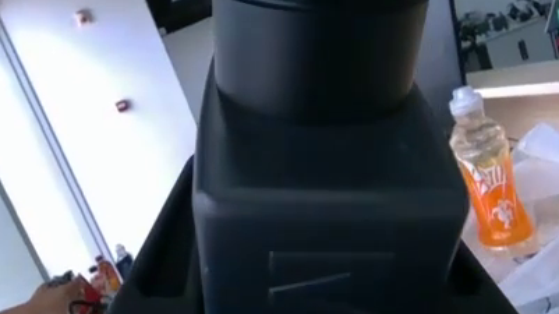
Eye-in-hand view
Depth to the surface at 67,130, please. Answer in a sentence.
The surface at 67,130 sits 3.25 m from the camera.
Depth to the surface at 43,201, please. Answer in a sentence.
The camera depth at the surface at 43,201 is 3.26 m.
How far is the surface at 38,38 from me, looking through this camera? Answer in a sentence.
The camera's distance to the surface at 38,38 comes out to 3.15 m.
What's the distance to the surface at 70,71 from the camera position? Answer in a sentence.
From where the picture was taken, the surface at 70,71 is about 3.22 m away.
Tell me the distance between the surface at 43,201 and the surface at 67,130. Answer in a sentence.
The surface at 43,201 and the surface at 67,130 are 0.55 m apart.
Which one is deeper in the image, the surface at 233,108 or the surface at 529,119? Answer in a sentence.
In terms of distance to the camera, between the surface at 529,119 and the surface at 233,108 the larger belongs to the surface at 529,119.
